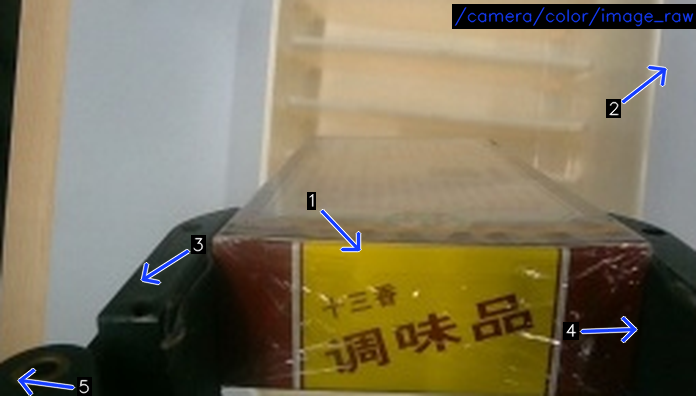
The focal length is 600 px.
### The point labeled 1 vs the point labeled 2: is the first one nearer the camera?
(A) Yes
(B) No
A

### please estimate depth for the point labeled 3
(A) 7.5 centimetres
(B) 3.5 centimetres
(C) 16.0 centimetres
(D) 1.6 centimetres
A

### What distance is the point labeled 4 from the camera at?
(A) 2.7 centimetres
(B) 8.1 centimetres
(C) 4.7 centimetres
B

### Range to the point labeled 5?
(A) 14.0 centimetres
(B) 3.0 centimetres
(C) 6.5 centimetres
C

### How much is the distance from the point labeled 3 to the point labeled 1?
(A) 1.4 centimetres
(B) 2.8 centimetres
B

